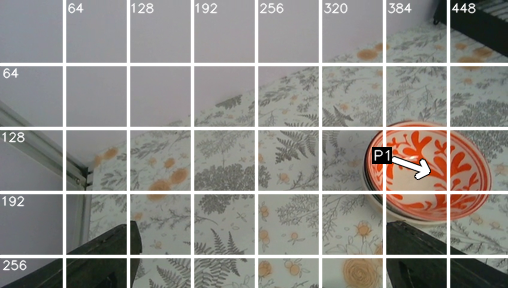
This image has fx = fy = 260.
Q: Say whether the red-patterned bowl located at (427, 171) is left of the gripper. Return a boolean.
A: false
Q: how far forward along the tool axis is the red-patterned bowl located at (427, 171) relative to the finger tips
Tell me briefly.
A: 198mm ahead.
